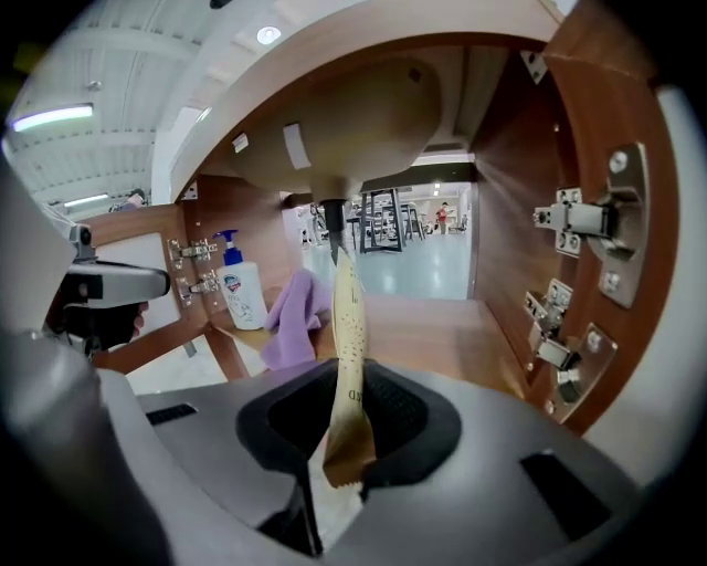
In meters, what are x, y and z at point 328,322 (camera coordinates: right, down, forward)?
(-0.041, 0.066, 0.262)

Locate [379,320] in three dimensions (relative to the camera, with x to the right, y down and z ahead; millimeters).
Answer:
(40, 62, 261)

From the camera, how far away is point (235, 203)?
1.170ft

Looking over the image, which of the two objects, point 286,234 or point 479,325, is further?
point 286,234

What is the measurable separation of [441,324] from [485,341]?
0.217 ft

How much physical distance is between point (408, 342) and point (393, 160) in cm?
26.8

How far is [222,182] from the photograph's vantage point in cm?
31.3

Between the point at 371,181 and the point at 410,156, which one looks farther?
the point at 371,181

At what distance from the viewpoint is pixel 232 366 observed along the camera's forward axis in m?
0.361

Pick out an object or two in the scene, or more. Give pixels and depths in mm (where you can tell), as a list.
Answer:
- tan perforated strip (345,333)
- purple cloth (289,322): 171 mm

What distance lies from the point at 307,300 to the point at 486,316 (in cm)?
27.0

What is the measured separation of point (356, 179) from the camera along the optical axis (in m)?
0.268

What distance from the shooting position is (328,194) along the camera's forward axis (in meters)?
0.257

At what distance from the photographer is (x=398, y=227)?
1.640 metres

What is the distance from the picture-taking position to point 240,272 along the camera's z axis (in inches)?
8.92

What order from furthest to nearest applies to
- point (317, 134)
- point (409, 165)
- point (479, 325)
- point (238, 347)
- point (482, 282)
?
point (238, 347) → point (482, 282) → point (409, 165) → point (479, 325) → point (317, 134)

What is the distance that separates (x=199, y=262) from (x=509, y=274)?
558mm

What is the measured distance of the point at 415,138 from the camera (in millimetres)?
188
